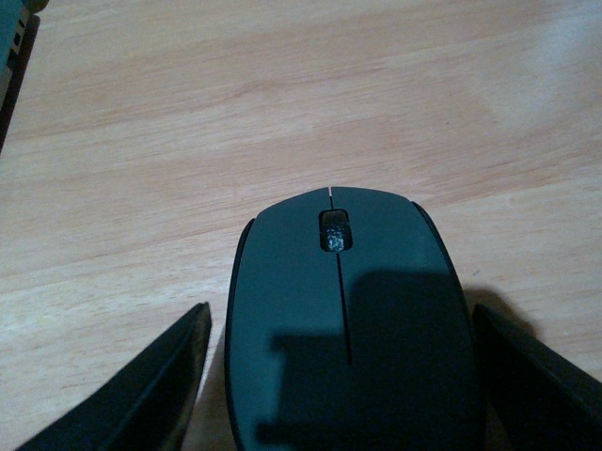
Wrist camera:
distance from camera to the spot at pixel (350, 176) - 137 mm.
closer one (the spot at pixel (498, 398), the spot at pixel (306, 141)) - The spot at pixel (498, 398).
depth at the spot at pixel (76, 340) - 121 mm.
the spot at pixel (541, 349) camera depth - 80 mm.
camera proximity the spot at pixel (146, 311) vs the spot at pixel (309, 354) - The spot at pixel (309, 354).
line length the spot at pixel (498, 398) to the spot at pixel (309, 354) - 46 mm.
